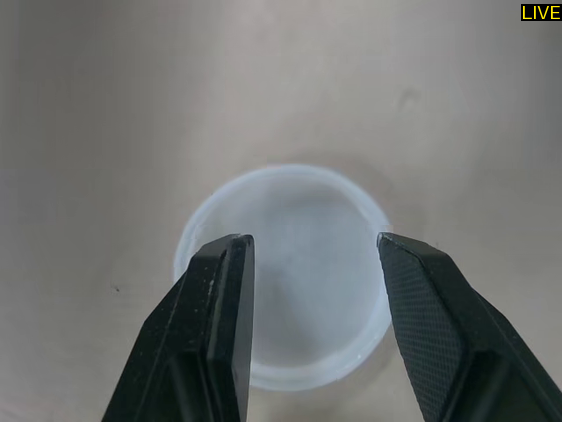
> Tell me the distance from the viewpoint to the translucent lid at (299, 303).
0.112 meters or so.
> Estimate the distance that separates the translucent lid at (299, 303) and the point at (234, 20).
About 0.102 meters, straight-line.
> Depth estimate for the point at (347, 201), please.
That's 0.113 meters.
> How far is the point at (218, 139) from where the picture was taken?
0.121 meters or so.
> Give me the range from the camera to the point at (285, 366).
Somewhere near 0.110 meters.
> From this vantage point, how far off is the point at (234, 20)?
Somewhere near 0.124 meters.
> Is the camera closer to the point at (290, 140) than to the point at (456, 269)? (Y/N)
N
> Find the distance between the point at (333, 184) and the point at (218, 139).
Around 0.043 meters.
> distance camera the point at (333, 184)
Close to 0.113 meters.
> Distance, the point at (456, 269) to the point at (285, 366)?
Around 0.064 meters, point to point.
